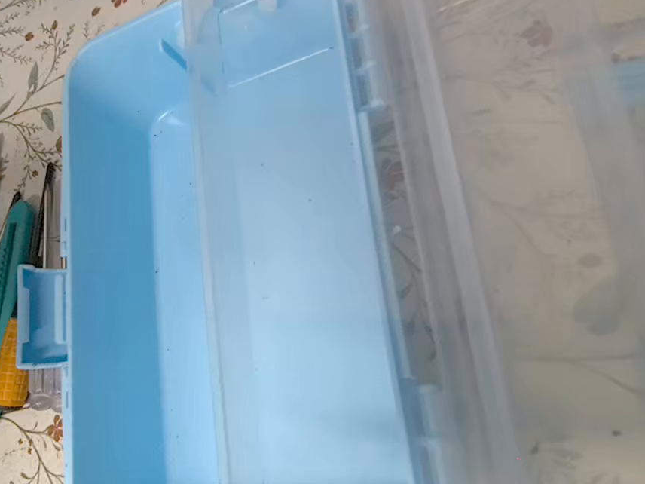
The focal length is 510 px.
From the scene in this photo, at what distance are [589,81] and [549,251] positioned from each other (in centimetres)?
7.4

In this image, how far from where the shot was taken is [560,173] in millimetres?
244

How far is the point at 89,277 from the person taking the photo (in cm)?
24.3

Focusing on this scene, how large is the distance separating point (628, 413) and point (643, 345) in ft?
0.085

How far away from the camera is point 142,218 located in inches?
11.23

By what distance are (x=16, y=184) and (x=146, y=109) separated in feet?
0.474

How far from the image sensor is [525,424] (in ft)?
0.746

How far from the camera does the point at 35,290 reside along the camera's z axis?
0.769ft

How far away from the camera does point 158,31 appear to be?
0.836 ft

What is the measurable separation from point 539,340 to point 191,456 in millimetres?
182

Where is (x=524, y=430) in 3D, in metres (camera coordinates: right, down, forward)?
(0.083, 0.075, 0.227)

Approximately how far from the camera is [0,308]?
0.325m

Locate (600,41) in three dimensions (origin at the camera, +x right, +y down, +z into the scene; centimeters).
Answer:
(12.1, -8.3, 25.0)

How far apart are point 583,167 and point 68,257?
0.239 metres

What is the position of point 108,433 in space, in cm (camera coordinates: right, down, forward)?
(-10.9, 9.0, 24.0)

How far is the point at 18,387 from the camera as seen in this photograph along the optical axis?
302 millimetres

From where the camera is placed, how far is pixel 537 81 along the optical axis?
255mm
